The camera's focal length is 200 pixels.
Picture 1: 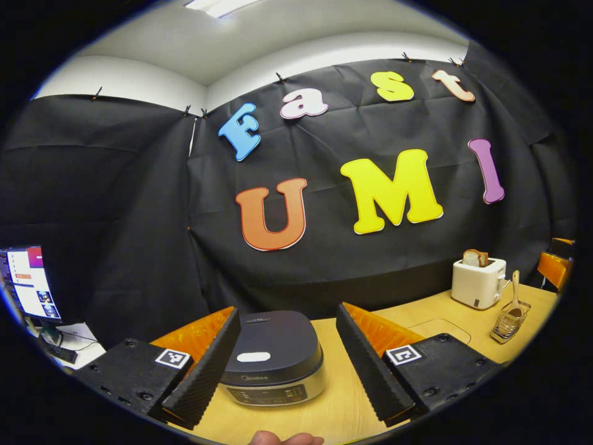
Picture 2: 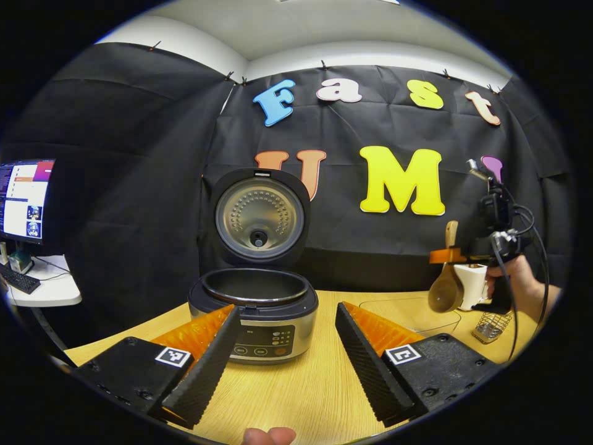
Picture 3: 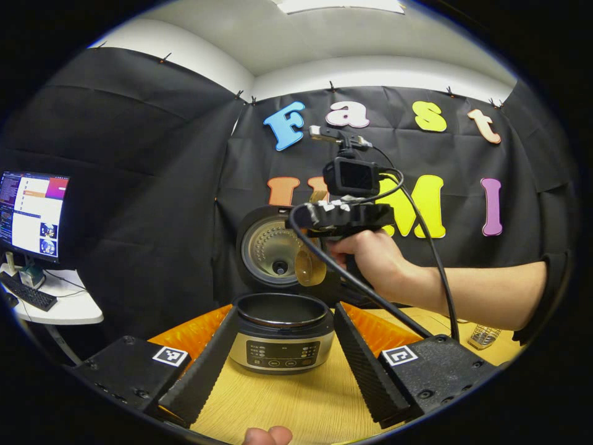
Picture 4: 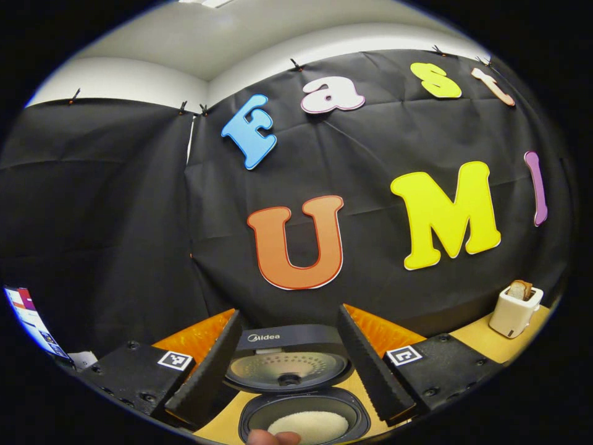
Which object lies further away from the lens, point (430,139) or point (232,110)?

Point (232,110), by depth.

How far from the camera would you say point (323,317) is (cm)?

The depth is 50.3 centimetres.

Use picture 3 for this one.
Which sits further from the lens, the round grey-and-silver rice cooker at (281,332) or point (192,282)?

Point (192,282) is the farther one.

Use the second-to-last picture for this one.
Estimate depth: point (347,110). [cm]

The camera is 86.1 centimetres from point (347,110).

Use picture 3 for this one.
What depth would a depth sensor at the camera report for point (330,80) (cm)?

Maybe 92.9 centimetres.

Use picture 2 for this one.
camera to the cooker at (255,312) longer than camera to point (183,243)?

no

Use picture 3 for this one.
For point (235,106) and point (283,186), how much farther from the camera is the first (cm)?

17.7 centimetres more distance.

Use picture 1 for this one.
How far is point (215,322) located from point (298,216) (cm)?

roughly 62.0 centimetres

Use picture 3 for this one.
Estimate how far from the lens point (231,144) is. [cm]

Roughly 100.9 centimetres from the viewpoint.

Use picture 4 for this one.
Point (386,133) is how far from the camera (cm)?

47.6 centimetres, roughly.

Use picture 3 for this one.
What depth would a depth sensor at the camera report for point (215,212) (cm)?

Roughly 90.6 centimetres.

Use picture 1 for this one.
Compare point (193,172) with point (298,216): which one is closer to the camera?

The nearer one is point (298,216).

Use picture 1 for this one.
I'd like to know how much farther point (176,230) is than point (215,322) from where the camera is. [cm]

66.2 centimetres behind.

